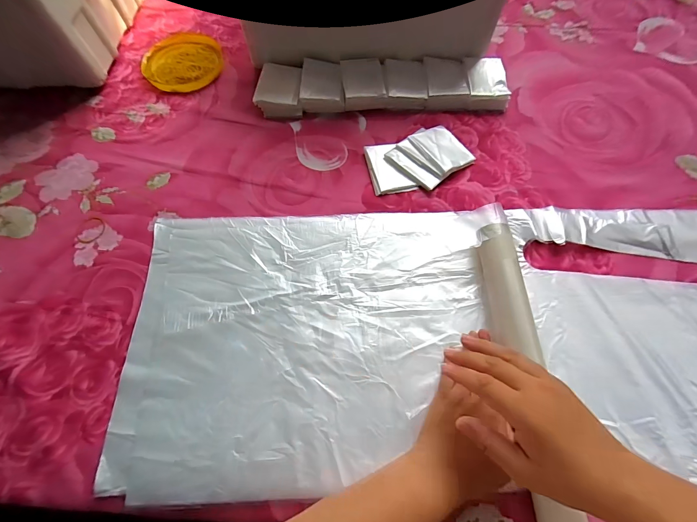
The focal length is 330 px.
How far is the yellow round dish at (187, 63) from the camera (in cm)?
57.4
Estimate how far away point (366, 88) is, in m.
0.516
